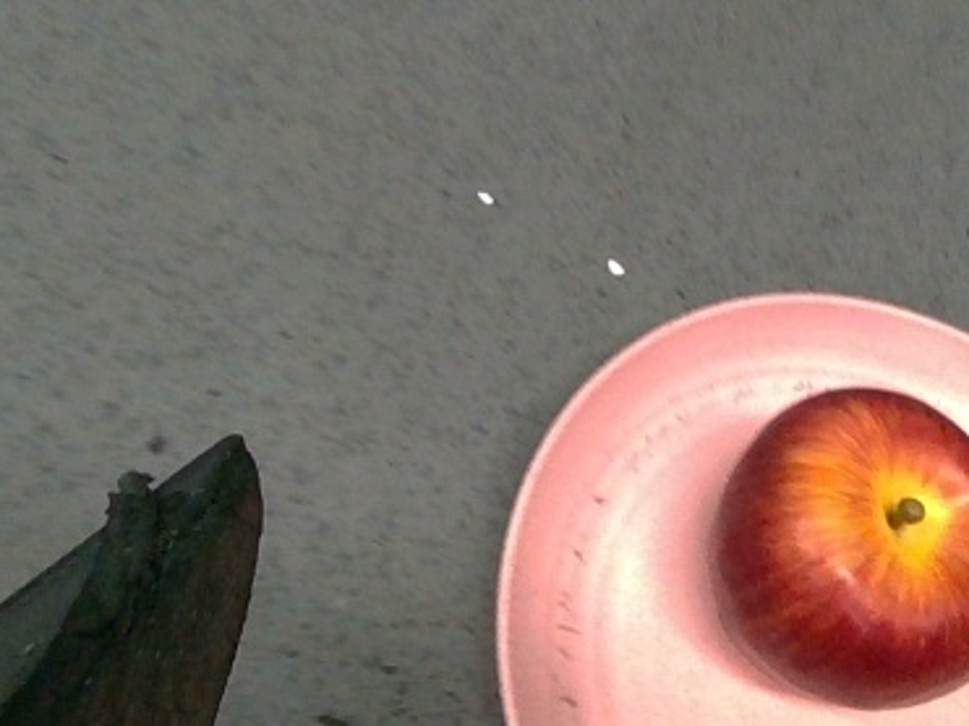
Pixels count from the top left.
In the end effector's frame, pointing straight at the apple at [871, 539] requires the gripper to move down.
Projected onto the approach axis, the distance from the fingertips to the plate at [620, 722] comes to 10.0 cm.
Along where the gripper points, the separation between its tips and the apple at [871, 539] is 10.5 cm.
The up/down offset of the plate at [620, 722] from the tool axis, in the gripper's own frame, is 16.7 cm down.
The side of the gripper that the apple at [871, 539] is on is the right.
